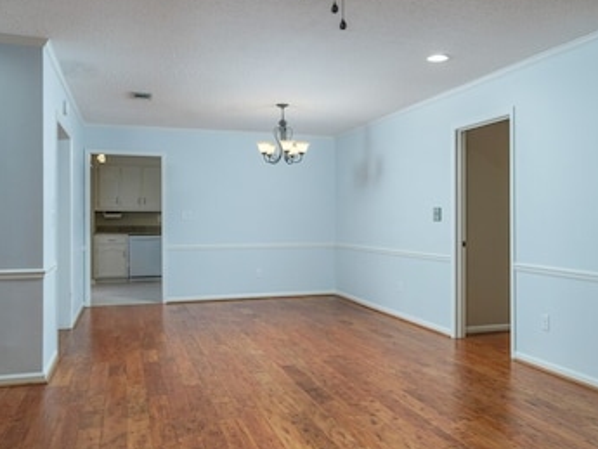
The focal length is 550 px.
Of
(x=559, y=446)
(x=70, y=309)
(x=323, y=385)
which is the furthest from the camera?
(x=70, y=309)

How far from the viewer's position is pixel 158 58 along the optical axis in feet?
14.4

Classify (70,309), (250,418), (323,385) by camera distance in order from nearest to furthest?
(250,418)
(323,385)
(70,309)

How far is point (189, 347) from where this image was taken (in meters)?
5.17

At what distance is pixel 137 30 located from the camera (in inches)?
147

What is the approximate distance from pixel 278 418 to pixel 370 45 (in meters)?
2.66

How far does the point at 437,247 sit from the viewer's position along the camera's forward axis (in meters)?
5.65

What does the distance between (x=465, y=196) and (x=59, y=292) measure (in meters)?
4.38

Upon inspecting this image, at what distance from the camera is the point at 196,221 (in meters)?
7.94

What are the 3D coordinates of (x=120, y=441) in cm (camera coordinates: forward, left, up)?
(300, 96, -117)

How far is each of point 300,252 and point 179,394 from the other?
15.7 ft

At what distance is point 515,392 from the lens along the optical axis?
3695 millimetres

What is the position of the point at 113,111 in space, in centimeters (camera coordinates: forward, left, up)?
(661, 218, 133)

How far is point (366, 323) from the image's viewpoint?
6280 mm

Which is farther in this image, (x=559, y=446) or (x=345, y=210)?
(x=345, y=210)

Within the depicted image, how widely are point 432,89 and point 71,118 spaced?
385cm

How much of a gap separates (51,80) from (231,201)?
154 inches

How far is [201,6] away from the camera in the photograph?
329 centimetres

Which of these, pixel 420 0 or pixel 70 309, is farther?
pixel 70 309

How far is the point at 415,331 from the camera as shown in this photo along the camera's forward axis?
5.75 meters

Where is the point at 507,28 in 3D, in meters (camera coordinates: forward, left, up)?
(3.61, -1.39, 1.31)

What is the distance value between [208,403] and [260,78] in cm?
285

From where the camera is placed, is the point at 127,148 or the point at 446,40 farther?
the point at 127,148
